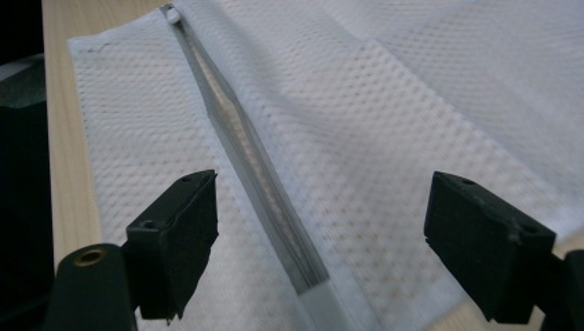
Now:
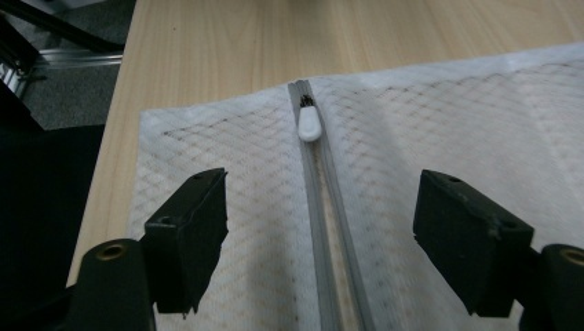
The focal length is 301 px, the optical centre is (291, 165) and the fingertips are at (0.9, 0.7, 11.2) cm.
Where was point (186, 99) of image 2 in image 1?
[94, 27]
